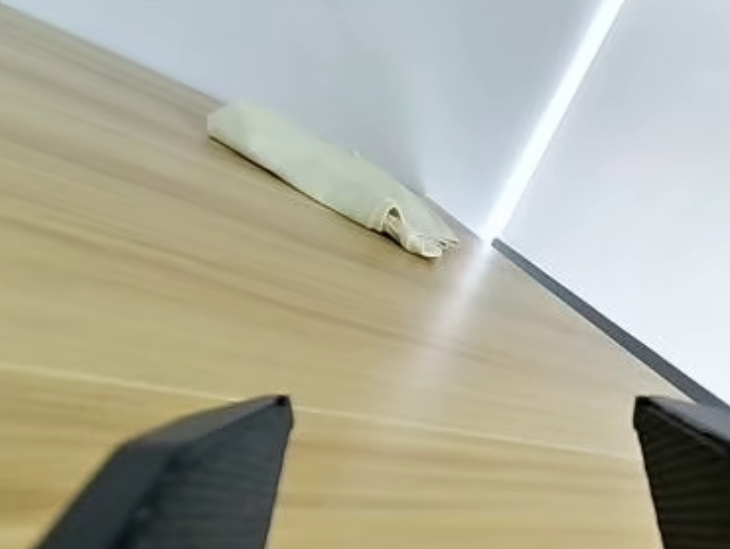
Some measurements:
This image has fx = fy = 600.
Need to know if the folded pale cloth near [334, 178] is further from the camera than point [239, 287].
yes
